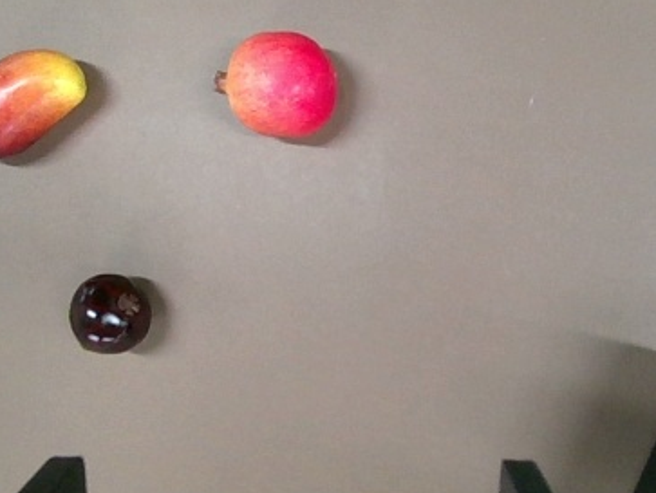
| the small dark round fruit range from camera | 517 millimetres |
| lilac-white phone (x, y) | no lilac-white phone in view |
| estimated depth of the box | not found |
